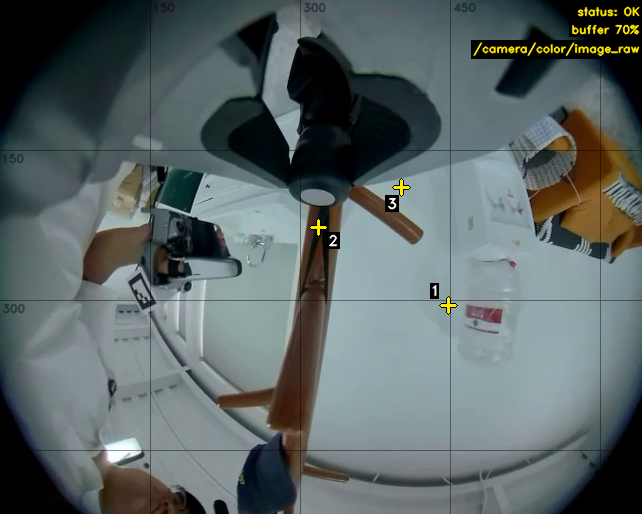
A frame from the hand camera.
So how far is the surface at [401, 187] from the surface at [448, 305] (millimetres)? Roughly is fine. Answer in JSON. {"result_mm": 754}
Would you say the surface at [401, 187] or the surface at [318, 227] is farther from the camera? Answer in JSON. {"result": "surface at [401, 187]"}
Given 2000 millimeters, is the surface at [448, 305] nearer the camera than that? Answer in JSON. {"result": true}
